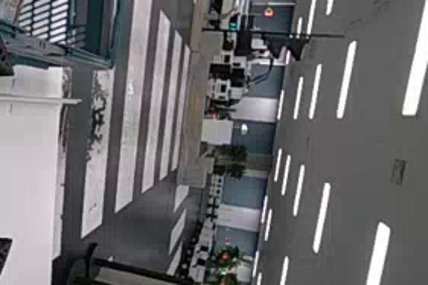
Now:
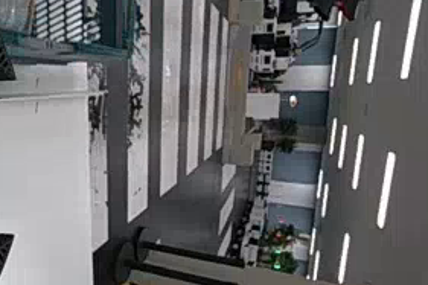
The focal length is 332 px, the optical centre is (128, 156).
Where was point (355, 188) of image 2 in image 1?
[295, 214]
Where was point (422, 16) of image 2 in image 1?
[355, 64]
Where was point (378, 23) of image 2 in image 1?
[319, 66]
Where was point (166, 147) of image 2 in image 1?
[124, 164]
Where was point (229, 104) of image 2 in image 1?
[186, 127]
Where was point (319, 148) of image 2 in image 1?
[264, 175]
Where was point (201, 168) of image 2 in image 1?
[156, 187]
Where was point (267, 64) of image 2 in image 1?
[222, 93]
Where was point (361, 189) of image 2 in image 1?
[300, 216]
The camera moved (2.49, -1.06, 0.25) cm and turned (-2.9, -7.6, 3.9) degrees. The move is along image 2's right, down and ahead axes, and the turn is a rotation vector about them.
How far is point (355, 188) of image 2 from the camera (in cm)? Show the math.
Match in image 1: (295, 214)
Lens distortion: small
With the camera's turn undone = (295, 214) rotated by (2.9, 7.6, -3.9) degrees = (356, 187)
Shift in x = 356 - 355 = 1 px, too small to triangulate
Estimated depth ≈ 725.4 cm
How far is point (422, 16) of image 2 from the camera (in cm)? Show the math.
Match in image 1: (355, 64)
Lens distortion: small
With the camera's turn undone = (355, 64) rotated by (2.9, 7.6, -3.9) degrees = (423, 15)
Shift in x = 423 - 422 = 1 px, too small to triangulate
Estimated depth ≈ 456.5 cm
